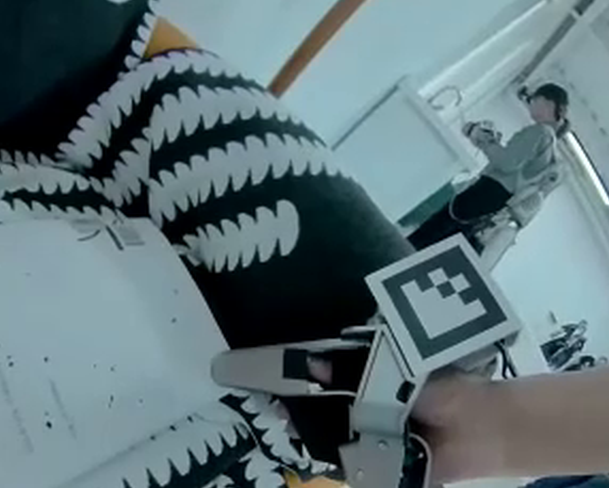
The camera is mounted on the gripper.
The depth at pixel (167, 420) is 19 cm.
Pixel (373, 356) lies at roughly 17 cm from the camera.
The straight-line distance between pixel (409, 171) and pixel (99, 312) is 168 cm.
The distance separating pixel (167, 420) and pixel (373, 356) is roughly 15 cm.
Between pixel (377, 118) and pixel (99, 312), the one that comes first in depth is pixel (99, 312).
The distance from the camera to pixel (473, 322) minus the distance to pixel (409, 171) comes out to -151 cm.
